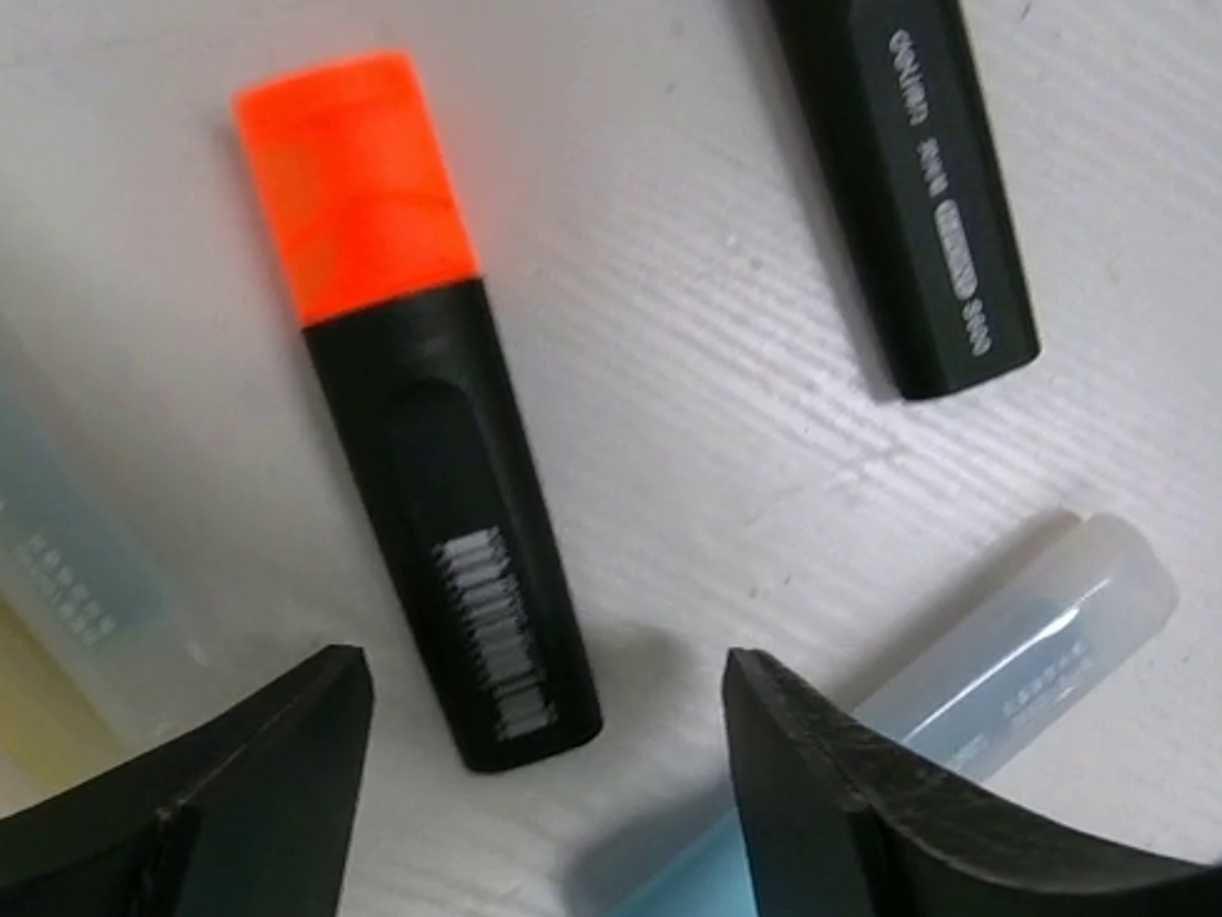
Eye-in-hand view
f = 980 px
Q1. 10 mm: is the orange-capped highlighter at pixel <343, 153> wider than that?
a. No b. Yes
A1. b.

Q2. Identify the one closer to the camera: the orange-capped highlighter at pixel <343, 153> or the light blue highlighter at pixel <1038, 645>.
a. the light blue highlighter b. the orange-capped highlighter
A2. b.

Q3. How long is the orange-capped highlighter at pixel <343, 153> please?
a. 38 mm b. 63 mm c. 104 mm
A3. c.

